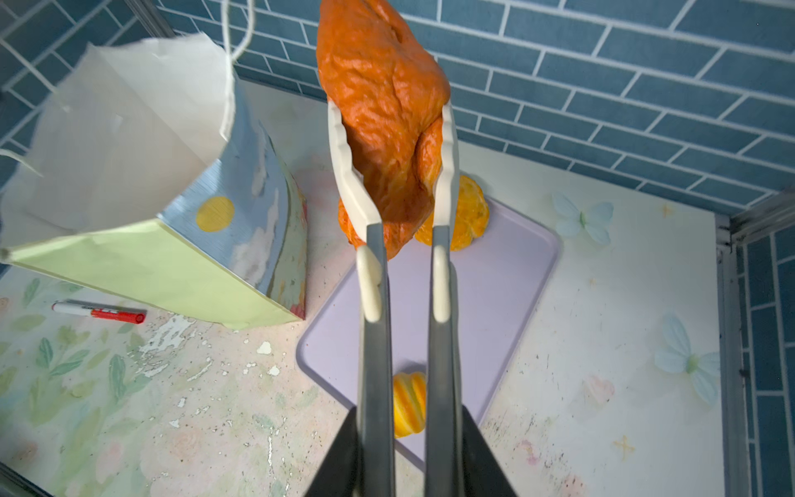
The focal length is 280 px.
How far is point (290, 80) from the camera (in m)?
0.603
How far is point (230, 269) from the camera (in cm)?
26.0
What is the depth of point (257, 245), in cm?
28.3
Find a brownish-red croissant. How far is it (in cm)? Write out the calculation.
Pixel: (387, 107)
Edges: (347, 133), (450, 92)
Apparent span = sqrt((450 - 347)**2 + (133 - 92)**2) = 111 px
Actual span ~ 5.5 cm
Depth = focal length * actual span / apparent span = 280 * 5.5 / 111 = 13.9 cm
